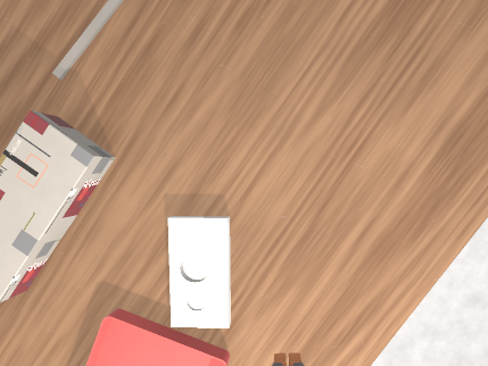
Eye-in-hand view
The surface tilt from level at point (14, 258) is 0 degrees.
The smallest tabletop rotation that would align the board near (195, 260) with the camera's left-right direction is 90 degrees.
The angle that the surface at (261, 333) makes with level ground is 0 degrees.
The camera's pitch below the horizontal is 83 degrees.
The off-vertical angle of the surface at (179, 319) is 90 degrees.
